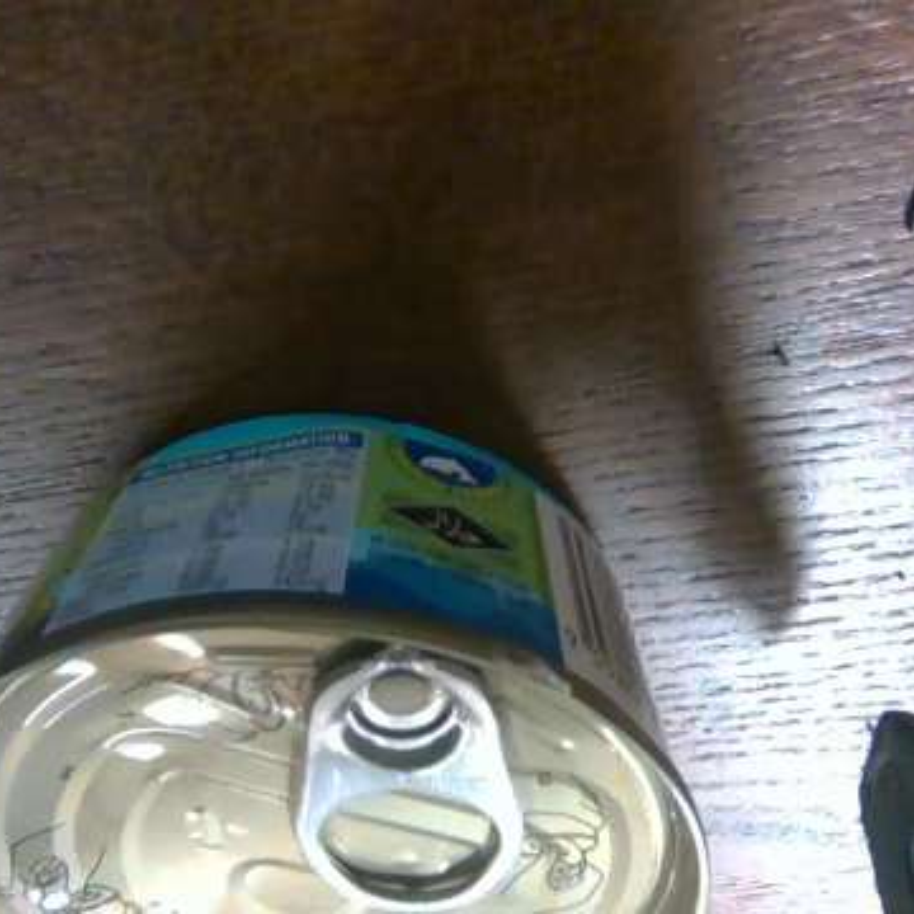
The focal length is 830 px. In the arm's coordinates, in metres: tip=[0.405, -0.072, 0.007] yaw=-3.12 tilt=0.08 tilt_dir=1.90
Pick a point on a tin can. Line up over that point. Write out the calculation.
Tin can: pixel (303, 714)
Going straight down, the gripper lands at: (442, 756)
Offset right in the image ≈ -0.013 m
Offset up in the image ≈ 0.023 m
Image right, in the arm's axes = (cos(yaw), sin(yaw)) = (cos(-3.12), sin(-3.12)) = (-1.000, -0.022)
Image up, in the arm's axes = (-sin(yaw), cos(yaw)) = (0.022, -1.000)
Move = offset right * image right + offset up * image up = -0.013 * (-1.000, -0.022) + 0.023 * (0.022, -1.000) = (0.014, -0.023) m
Target = tip + move = (0.405, -0.072) + (0.014, -0.023) = (0.419, -0.095) m
Length of the move = sqrt(0.014^2 + (-0.023)^2) = 0.027 m
Lined up before the move (within 0.02 m)? 0.027 >= 0.02, so no
